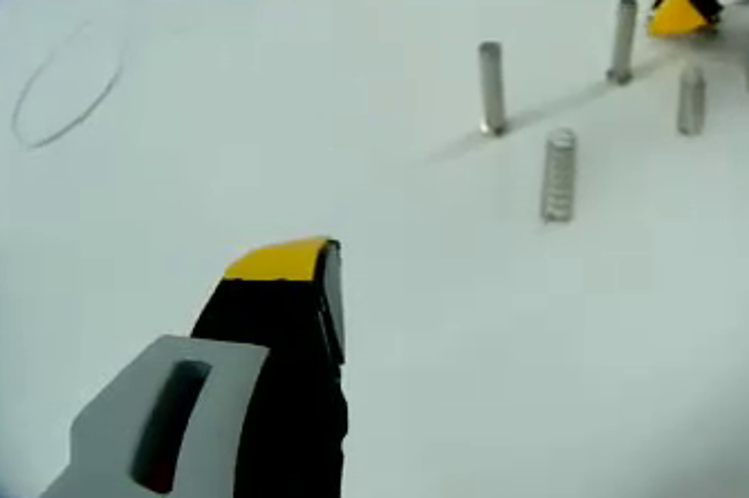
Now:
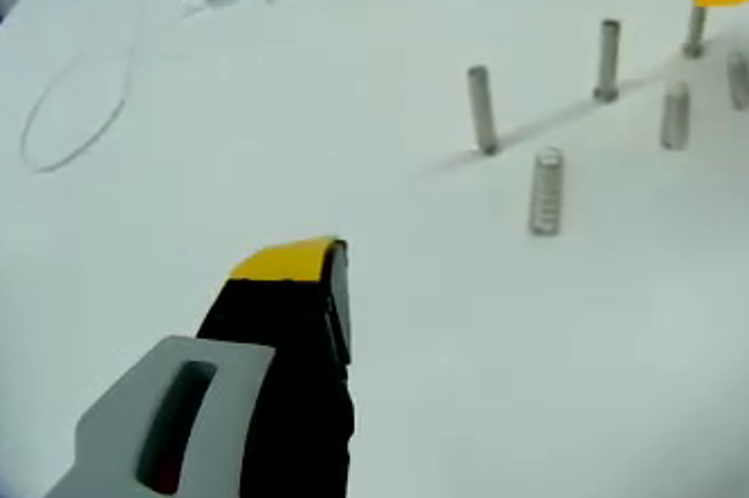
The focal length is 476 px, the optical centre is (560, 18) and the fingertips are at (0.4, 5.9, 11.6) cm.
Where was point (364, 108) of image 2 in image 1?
[367, 88]
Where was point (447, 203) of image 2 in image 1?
[453, 186]
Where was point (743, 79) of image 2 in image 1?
out of view
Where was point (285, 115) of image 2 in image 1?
[285, 94]
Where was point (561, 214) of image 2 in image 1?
[573, 200]
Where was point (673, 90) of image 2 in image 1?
[689, 74]
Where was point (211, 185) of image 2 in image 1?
[207, 167]
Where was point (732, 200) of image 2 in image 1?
[744, 191]
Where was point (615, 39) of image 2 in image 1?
[632, 18]
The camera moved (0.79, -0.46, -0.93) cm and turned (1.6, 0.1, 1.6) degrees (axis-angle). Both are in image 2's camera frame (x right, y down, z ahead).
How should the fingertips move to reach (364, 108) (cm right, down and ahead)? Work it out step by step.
Match in image 1: (367, 88)
Lens distortion: too large to triangulate
Depth: about 30.6 cm
Right of the camera: about -13.6 cm
Down from the camera: about 6.2 cm
Offset = (right, down, depth) - fingertips = (-13.6, 6.2, 30.6) - (0.4, 5.9, 11.6) = (-14.0, 0.3, 19.0) cm
Between the fingers? no
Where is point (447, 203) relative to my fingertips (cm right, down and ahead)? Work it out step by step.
Match in image 1: (453, 186)
Lens distortion: too large to triangulate
Depth: about 24.3 cm
Right of the camera: about -6.2 cm
Down from the camera: about 10.1 cm
Offset = (right, down, depth) - fingertips = (-6.2, 10.1, 24.3) - (0.4, 5.9, 11.6) = (-6.6, 4.2, 12.7) cm
Between the fingers? no
